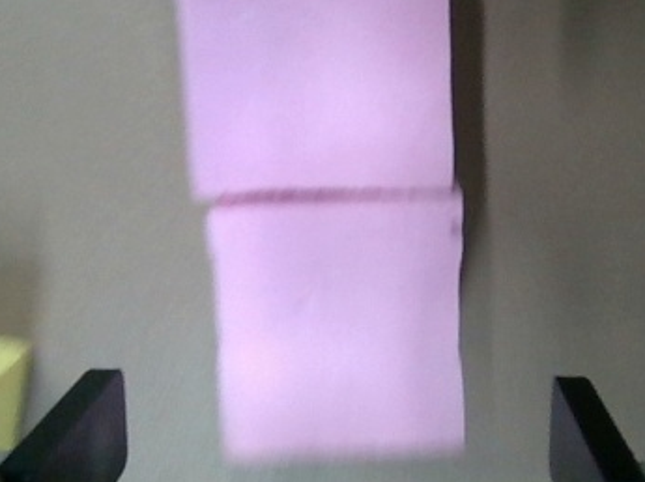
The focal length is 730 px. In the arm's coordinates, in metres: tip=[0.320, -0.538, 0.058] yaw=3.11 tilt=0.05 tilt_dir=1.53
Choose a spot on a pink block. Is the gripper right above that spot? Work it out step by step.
Pink block: at (335, 290)
Spot straight below the gripper: (342, 395)
Gap right in the image: about -0.001 m
Gap up in the image: about 0.026 m
Image right, in the arm's axes = (cos(yaw), sin(yaw)) = (cos(3.11), sin(3.11)) = (-1.000, 0.032)
Image up, in the arm's axes = (-sin(yaw), cos(yaw)) = (-0.032, -1.000)
Move = gap right * image right + gap up * image up = -0.001 * (-1.000, 0.032) + 0.026 * (-0.032, -1.000) = (0.000, -0.026) m
New position = tip + move = (0.320, -0.538) + (0.000, -0.026) = (0.320, -0.564) m
Length of the move = sqrt(0.000^2 + (-0.026)^2) = 0.026 m
Lined up (within 0.02 m)? 0.026 >= 0.02, so no
